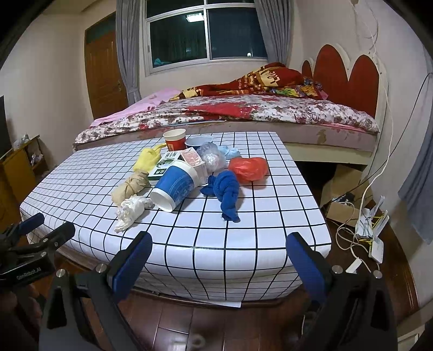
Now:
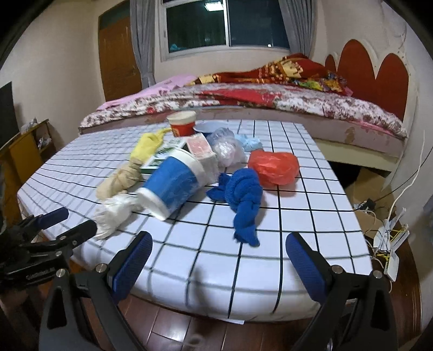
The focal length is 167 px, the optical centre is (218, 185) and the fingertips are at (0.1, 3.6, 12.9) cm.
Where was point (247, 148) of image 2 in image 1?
[228, 157]
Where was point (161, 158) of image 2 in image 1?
[163, 168]
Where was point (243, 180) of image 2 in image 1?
[225, 178]
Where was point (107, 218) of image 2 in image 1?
[128, 213]
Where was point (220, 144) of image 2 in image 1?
[207, 155]
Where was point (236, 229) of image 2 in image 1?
[223, 211]
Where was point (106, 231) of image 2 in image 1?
[126, 224]
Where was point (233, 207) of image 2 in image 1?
[220, 198]
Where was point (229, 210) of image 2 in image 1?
[217, 201]
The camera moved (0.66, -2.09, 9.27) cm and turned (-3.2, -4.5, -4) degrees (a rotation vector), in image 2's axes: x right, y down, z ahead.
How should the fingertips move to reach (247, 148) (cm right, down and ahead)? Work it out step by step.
Match in image 1: (228, 157)
Lens distortion: small
Corrected for the turn = (228, 157) rotated by (3.2, 4.5, 4) degrees = (244, 148)
Shift in x = 244 - 247 = -3 px, too small to triangulate
Estimated depth ≈ 34.5 cm
Right of the camera ≈ 6.2 cm
Down from the camera ≈ -7.9 cm
From the fingertips = (right, down, depth) - fingertips = (6.2, -7.9, 34.5) - (0.1, 3.6, 12.9) = (6.1, -11.5, 21.6) cm
Would closing now pinch that exact spot? no
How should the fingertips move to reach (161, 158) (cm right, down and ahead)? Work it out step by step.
Match in image 1: (163, 168)
Lens distortion: small
Corrected for the turn = (163, 168) rotated by (3.2, 4.5, 4) degrees = (178, 156)
Shift in x = 178 - 161 = 17 px
Pixels from centre = 178 - 218 = -40 px
Depth = (focal length * move right - pixels from centre * move ahead) / shift = (167 * 0.66 - (-40) * 9.27) / 17 = (110.22 - (-370.8)) / 17 = 481.02 / 17 = 28.3 cm
Right of the camera ≈ -10.1 cm
Down from the camera ≈ -4.9 cm
From the fingertips = (right, down, depth) - fingertips = (-10.1, -4.9, 28.3) - (0.1, 3.6, 12.9) = (-10.2, -8.5, 15.4) cm
Would closing now pinch that exact spot? no
